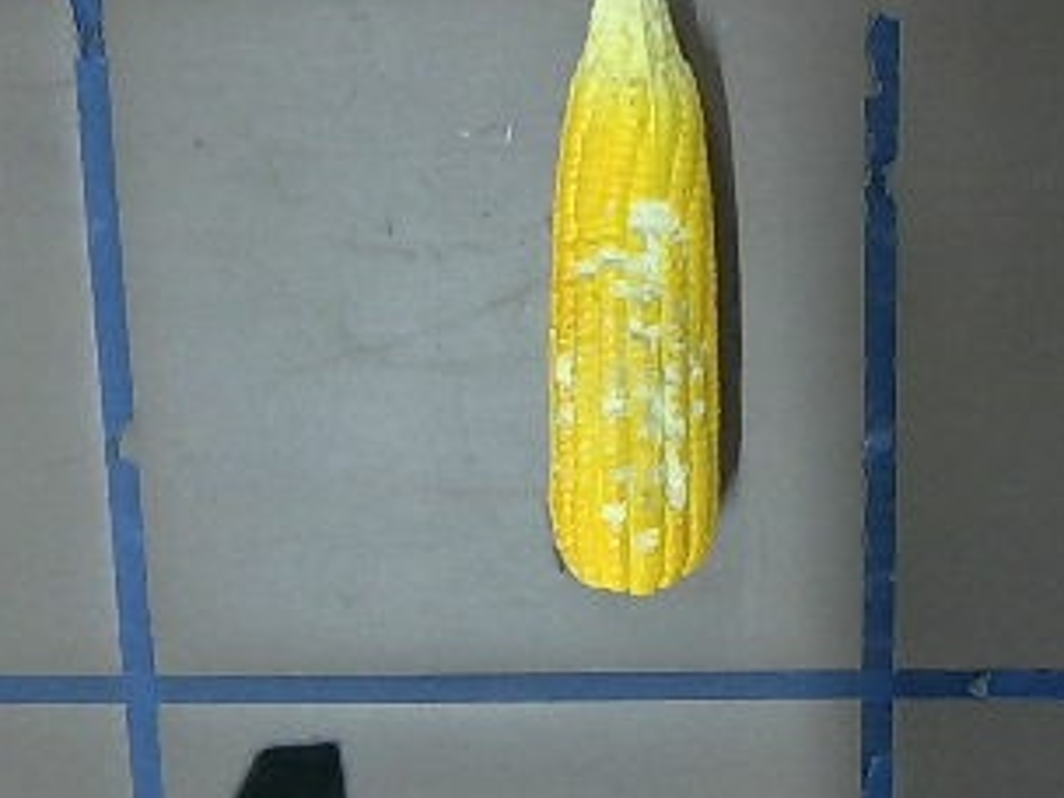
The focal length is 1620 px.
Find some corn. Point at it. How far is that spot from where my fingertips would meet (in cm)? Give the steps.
Where the fingertips would meet: pixel (827, 775), depth ≈ 16.0 cm
Corn: pixel (635, 225), depth ≈ 45.4 cm
Forward = object depth - fingertip depth = 45.4 - 16.0 = 29.4 cm
Right of the fingertips ≈ -3.2 cm
Down from the fingertips ≈ -4.7 cm
Straight-line distance = √(forward² + right² + down²) = √(29.4² + (-3.2)² + (-4.7)²) = 29.9 cm
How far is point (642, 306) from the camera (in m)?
0.457
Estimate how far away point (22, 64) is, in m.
0.492
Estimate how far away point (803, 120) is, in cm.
49.2
